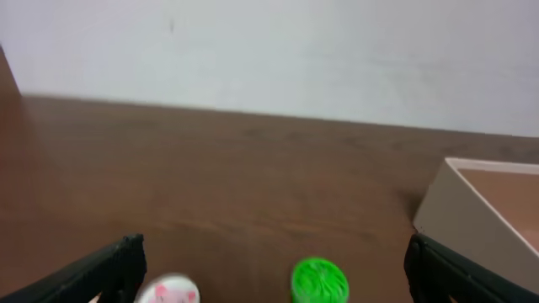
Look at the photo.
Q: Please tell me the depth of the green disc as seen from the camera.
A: 0.246 m
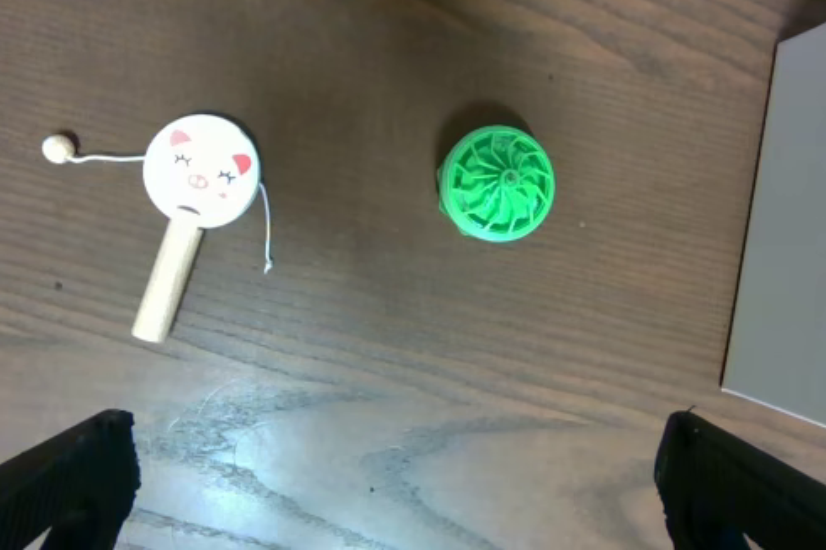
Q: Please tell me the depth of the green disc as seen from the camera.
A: 0.239 m
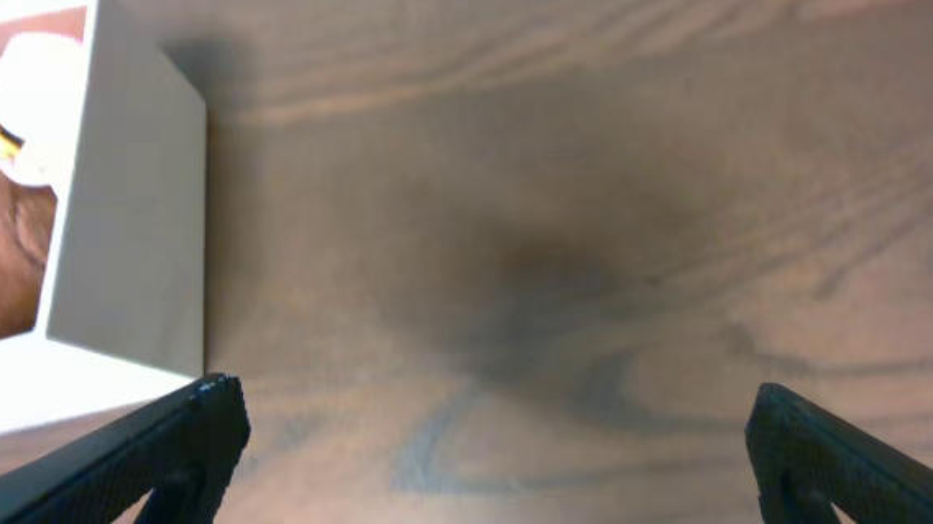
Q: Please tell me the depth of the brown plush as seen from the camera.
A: 0.238 m
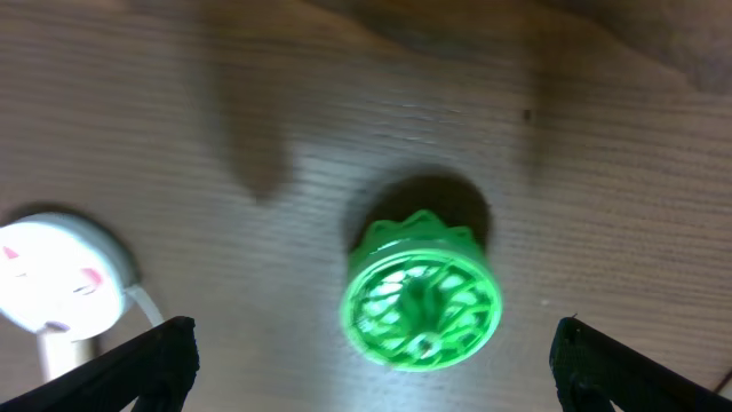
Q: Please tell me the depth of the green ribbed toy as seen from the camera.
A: 0.109 m
